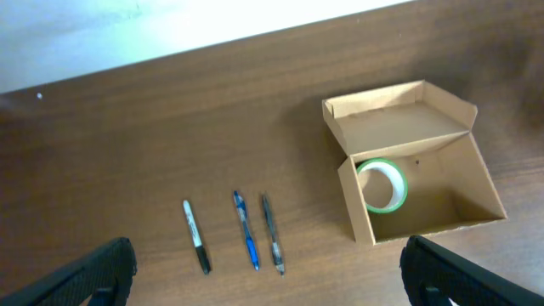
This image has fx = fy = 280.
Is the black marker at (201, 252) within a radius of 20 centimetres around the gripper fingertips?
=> no
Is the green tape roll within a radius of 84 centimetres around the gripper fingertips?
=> yes
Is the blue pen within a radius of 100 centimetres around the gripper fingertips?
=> yes
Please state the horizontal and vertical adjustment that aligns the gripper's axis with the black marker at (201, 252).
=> left: 12.9 centimetres, down: 29.9 centimetres
